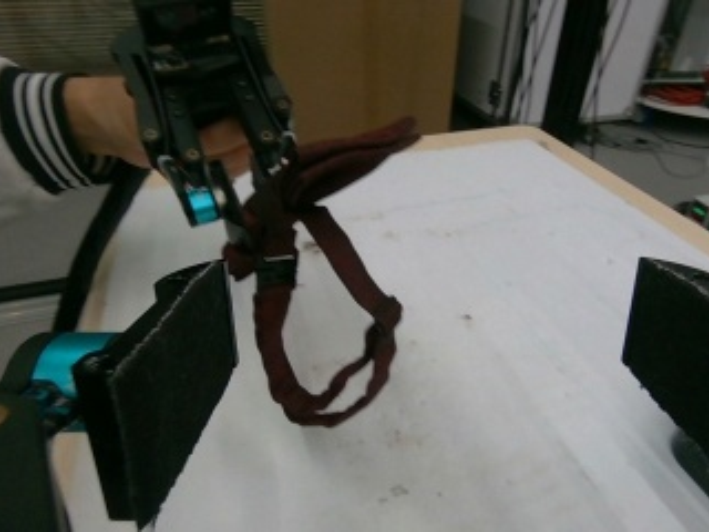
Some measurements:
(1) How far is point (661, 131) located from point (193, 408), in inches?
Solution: 114.0 inches.
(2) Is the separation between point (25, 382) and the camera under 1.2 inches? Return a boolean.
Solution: False
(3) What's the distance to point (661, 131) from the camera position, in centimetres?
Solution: 238.0 centimetres.
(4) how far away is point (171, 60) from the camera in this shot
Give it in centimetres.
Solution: 23.5 centimetres.
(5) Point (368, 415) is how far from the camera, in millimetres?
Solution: 288 millimetres.
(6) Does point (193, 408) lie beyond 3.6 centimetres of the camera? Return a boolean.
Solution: True
